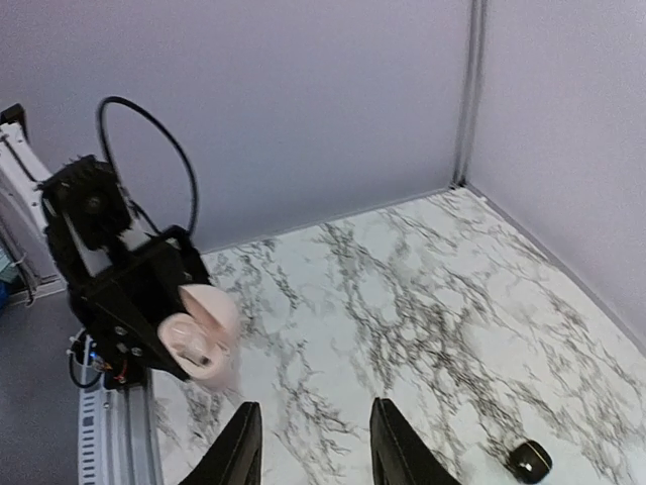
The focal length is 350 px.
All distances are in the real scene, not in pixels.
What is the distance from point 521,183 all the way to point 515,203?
49 millimetres

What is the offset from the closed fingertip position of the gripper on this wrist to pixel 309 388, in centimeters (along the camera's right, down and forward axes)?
(-0.8, 13.5, 32.1)

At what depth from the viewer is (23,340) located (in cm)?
47.0

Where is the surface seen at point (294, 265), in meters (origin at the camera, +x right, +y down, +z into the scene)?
(-0.035, 0.042, 0.596)

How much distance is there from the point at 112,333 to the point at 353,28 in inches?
23.45

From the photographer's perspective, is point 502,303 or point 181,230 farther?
point 502,303

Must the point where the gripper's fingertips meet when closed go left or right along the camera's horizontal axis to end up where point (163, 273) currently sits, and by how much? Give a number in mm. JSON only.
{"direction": "left", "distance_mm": 97}

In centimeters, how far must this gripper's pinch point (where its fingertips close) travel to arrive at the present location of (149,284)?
16.8

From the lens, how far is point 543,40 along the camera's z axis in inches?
18.17

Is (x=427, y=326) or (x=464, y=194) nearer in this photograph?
(x=427, y=326)

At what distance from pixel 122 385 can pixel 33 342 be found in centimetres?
24.7

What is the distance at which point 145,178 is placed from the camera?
57.4cm

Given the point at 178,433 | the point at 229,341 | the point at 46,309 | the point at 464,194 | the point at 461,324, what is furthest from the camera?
the point at 464,194

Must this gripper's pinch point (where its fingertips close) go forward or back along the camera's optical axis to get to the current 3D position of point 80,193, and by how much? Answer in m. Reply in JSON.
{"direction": "forward", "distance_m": 0.066}

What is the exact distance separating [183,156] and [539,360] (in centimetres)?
66.0

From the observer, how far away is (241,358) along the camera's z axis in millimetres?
456

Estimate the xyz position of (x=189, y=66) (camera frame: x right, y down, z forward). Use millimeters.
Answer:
(-204, -282, 492)

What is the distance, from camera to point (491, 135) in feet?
2.239

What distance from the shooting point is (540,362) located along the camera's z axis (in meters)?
0.402

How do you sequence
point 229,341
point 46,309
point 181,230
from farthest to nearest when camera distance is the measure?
point 46,309
point 181,230
point 229,341

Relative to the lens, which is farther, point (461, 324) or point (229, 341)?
point (461, 324)

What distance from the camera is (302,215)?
74.4 centimetres

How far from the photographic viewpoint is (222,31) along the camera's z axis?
0.477 meters

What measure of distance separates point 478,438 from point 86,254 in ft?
1.437

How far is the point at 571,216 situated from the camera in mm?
521

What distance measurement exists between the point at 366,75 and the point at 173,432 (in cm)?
66.4

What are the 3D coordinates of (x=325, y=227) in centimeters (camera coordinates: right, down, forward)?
(2.1, -2.4, 67.2)
